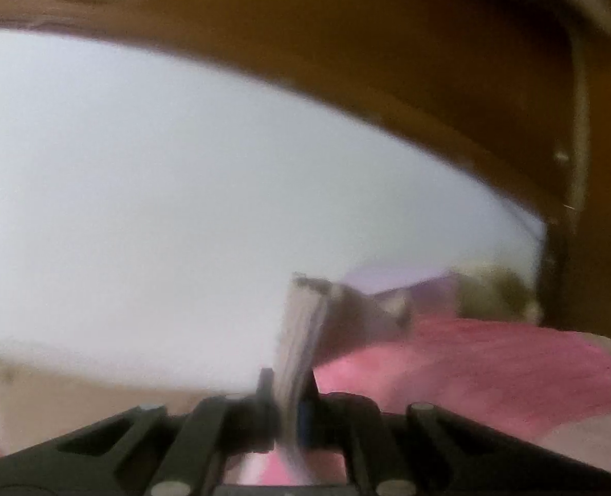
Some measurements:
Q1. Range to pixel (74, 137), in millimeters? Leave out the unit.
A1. 378

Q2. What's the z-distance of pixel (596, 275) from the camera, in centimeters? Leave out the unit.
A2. 51.5

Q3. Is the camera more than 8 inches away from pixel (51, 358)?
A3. yes

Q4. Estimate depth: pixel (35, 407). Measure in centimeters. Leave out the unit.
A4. 35.4

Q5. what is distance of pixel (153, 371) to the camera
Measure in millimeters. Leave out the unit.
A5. 403

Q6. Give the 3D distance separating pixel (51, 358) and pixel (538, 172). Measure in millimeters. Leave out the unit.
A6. 796

